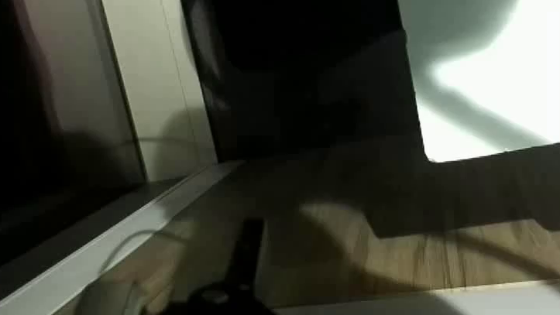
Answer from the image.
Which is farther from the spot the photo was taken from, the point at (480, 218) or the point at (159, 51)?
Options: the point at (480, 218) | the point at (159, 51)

the point at (159, 51)

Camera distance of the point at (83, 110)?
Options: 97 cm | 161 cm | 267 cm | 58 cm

161 cm

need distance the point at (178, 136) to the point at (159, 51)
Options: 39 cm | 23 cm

23 cm

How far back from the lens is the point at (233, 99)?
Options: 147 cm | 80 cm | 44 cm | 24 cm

147 cm

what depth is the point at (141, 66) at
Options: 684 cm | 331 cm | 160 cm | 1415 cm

160 cm

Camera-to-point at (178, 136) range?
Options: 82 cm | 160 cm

160 cm

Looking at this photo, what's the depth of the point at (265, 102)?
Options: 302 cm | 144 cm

144 cm

